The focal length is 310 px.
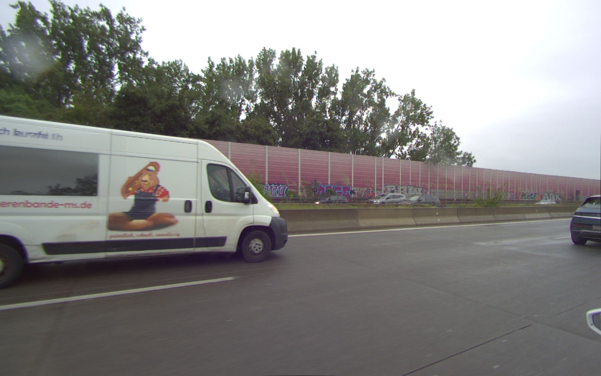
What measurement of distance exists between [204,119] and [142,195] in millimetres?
30953

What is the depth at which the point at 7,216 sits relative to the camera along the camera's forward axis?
448 cm

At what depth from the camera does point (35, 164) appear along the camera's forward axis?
4.65 m

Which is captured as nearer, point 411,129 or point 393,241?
point 393,241

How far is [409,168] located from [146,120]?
33553 mm

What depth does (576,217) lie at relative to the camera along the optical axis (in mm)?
8248

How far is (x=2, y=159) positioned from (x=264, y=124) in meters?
33.0

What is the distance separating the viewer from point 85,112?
29.9 metres

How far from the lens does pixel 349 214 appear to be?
13.0m

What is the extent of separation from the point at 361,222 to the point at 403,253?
219 inches

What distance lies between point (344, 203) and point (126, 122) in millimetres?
23811

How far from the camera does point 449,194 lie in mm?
48471

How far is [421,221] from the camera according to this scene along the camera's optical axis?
15.1 metres

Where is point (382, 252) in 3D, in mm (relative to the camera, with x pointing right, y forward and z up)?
(1953, 7612, -1464)

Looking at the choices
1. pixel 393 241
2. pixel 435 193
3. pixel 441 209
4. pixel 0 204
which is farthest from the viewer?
pixel 435 193

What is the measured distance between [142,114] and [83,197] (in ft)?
93.0

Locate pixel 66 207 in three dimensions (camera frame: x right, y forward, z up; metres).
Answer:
(-3.70, 4.83, -0.26)

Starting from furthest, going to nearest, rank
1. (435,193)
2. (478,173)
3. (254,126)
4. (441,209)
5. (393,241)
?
(478,173)
(435,193)
(254,126)
(441,209)
(393,241)

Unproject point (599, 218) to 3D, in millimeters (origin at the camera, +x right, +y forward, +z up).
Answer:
(7561, 7851, -691)

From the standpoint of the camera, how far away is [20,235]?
452 cm

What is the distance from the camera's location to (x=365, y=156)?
3959cm

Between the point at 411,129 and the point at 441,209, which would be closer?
the point at 441,209
